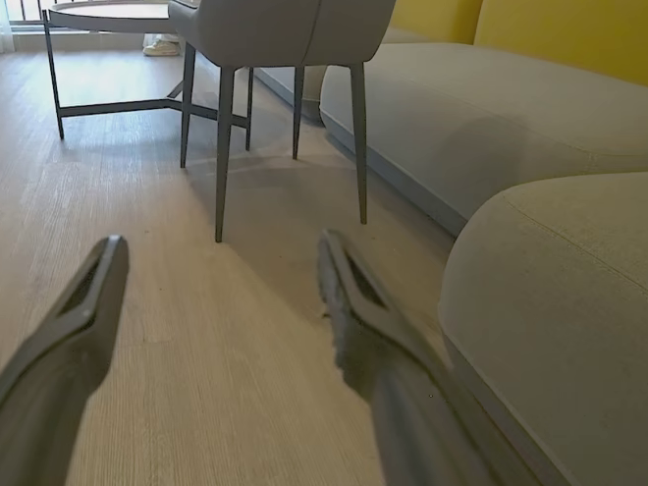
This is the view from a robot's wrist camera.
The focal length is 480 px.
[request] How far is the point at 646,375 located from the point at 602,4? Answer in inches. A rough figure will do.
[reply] about 50 inches
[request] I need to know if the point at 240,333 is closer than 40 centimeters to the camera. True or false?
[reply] false
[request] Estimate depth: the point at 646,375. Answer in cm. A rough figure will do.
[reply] about 50 centimeters
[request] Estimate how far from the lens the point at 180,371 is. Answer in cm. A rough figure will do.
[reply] about 78 centimeters
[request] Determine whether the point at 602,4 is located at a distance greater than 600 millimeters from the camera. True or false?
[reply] true
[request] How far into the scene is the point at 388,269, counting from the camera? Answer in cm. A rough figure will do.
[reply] about 110 centimeters
